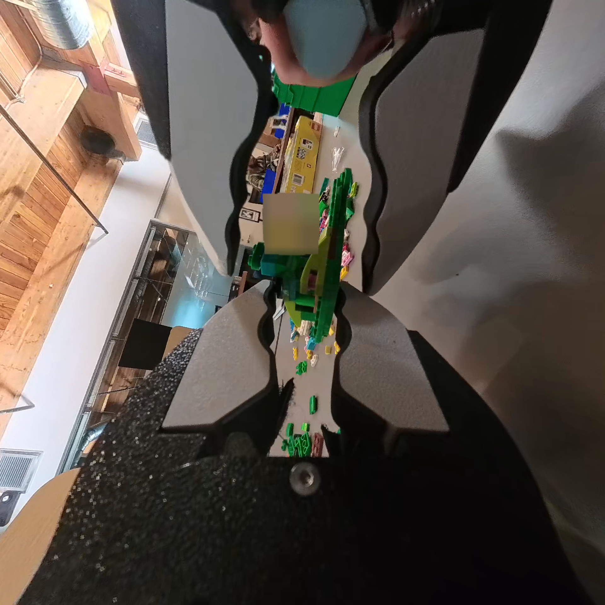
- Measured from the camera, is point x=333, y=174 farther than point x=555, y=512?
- Yes.
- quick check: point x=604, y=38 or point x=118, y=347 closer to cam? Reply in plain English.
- Point x=604, y=38 is in front.
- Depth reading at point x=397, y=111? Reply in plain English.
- Depth: 2.9 inches.
